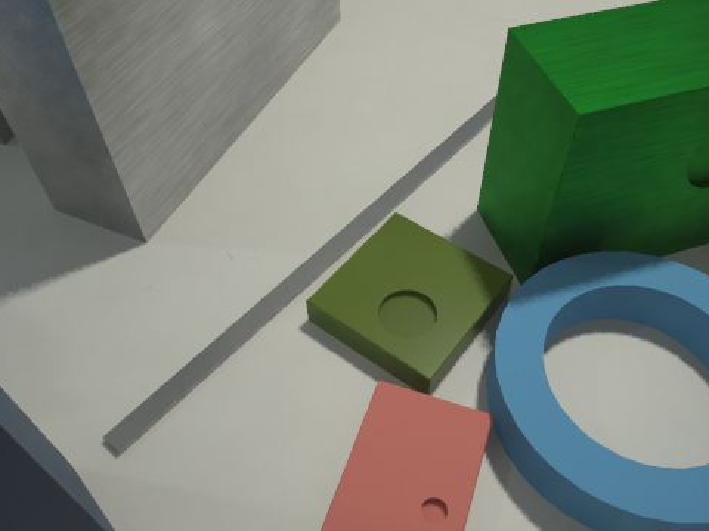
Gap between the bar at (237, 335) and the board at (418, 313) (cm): 1.0
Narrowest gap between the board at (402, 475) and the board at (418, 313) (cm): 0.4
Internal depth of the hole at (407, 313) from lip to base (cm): 0.3
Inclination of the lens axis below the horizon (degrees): 51
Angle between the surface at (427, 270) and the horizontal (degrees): 0
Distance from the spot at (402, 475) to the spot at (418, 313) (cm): 6.8
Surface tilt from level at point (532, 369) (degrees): 0
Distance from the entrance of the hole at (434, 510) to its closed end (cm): 0.3
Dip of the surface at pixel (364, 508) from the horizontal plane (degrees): 0
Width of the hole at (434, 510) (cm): 0.9
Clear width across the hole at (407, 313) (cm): 2.4
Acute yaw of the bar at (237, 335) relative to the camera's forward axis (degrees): 42
